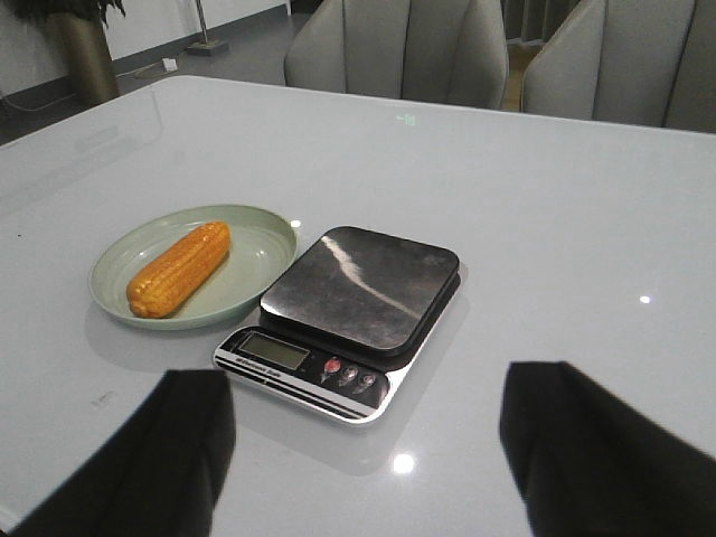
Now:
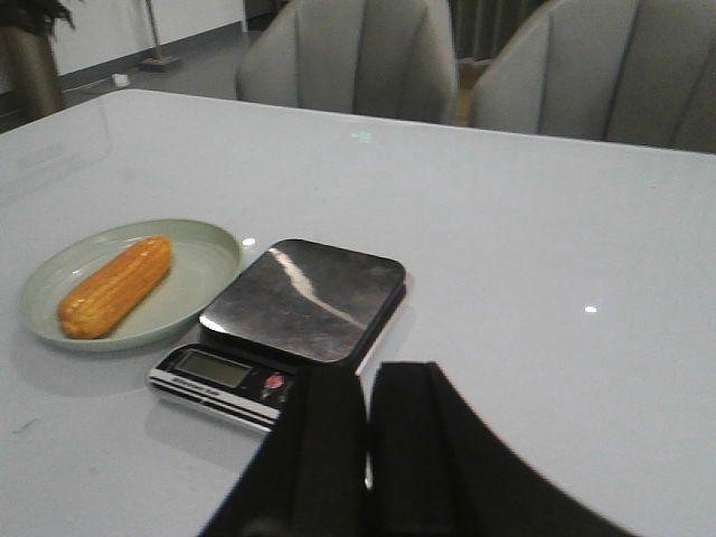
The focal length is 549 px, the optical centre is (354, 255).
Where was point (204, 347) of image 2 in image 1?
[264, 329]
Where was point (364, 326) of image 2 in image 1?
[418, 315]
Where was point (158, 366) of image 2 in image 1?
[222, 346]
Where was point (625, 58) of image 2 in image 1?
[686, 40]
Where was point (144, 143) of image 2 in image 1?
[199, 130]
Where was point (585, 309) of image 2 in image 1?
[640, 299]
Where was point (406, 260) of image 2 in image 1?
[458, 249]
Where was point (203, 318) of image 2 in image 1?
[262, 302]
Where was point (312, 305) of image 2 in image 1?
[367, 293]
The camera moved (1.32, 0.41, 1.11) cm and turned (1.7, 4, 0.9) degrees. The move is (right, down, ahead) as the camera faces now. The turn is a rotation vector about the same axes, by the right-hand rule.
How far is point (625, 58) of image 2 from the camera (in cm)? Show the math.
Same point in image 1: (686, 40)
Lens distortion: small
Corrected for the turn = (686, 40) rotated by (-1.7, -4, -0.9) degrees = (629, 62)
Disparity in x = 629 - 625 = 4 px, too small to triangulate
Depth by eye ≈ 102.6 cm
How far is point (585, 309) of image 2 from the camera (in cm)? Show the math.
Same point in image 1: (640, 299)
Lens distortion: small
Corrected for the turn = (640, 299) rotated by (-1.7, -4, -0.9) degrees = (594, 310)
Disparity in x = 594 - 585 = 9 px, too small to triangulate
Depth by eye ≈ 49.3 cm
